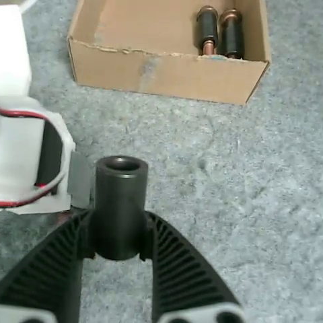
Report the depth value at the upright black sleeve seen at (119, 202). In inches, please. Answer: 3.8
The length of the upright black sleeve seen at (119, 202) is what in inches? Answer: 1.4
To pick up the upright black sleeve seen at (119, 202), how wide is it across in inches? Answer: 0.7
